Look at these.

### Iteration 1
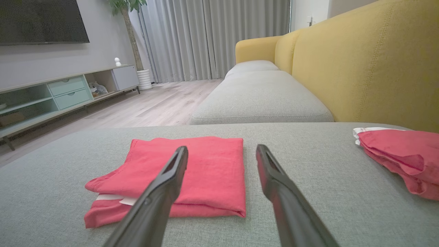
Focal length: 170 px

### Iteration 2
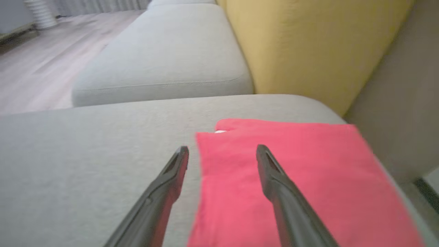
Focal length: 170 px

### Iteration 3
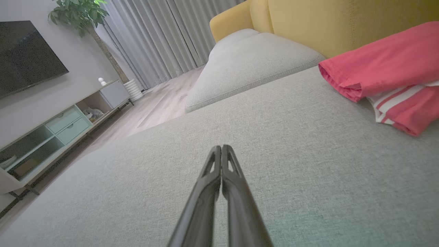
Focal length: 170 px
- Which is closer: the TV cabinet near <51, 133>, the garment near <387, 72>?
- The garment
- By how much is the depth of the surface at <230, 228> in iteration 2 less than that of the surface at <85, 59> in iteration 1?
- 2.2m
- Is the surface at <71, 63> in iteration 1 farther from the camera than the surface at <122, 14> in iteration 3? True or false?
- False
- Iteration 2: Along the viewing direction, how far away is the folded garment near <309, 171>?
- 0.2m
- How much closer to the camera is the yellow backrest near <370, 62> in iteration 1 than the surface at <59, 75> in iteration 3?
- 1.7m
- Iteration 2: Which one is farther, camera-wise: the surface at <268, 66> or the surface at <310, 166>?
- The surface at <268, 66>
